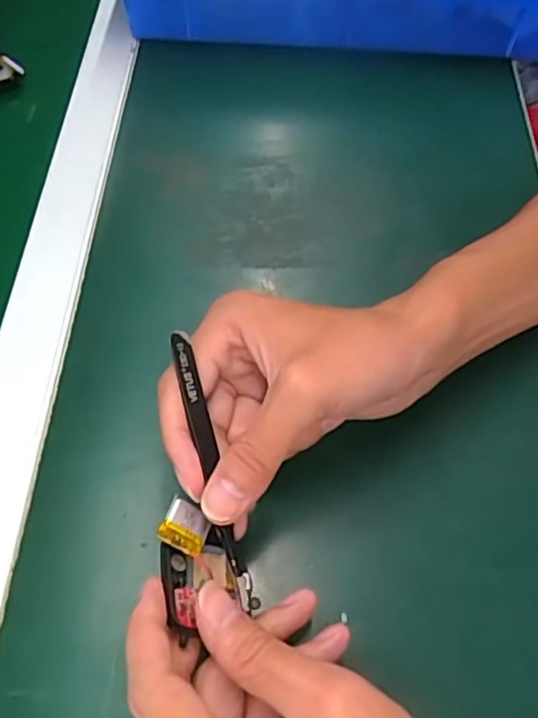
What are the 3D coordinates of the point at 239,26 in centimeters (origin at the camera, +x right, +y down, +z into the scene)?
(-2.3, -25.5, 49.5)

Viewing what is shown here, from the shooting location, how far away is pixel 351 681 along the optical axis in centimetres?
23.1

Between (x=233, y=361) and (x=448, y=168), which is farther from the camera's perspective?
(x=448, y=168)

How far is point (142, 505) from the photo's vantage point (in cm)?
32.9

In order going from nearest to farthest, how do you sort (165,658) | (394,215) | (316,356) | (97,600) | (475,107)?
(165,658), (316,356), (97,600), (394,215), (475,107)

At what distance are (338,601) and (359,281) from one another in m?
0.190

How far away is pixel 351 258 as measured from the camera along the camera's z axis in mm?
416

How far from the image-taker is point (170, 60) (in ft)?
1.676

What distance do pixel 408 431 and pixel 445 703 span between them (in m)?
0.122

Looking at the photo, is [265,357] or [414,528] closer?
[265,357]

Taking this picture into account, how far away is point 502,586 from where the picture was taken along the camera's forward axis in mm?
311

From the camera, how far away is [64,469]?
1.106 ft

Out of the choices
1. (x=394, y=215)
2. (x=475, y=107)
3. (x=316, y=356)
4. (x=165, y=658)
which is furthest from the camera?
(x=475, y=107)

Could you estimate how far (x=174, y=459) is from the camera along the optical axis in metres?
0.277

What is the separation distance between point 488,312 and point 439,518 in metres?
0.103

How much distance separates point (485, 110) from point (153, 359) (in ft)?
1.012

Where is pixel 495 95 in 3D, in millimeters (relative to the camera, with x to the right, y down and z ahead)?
(166, -194, 487)

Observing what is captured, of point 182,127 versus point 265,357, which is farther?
point 182,127

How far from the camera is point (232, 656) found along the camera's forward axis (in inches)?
9.59

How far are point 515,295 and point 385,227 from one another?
0.116m

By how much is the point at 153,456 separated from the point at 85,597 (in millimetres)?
74

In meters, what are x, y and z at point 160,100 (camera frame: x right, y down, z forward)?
(-0.082, -0.195, 0.485)

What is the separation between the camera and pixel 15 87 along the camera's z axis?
1.598ft
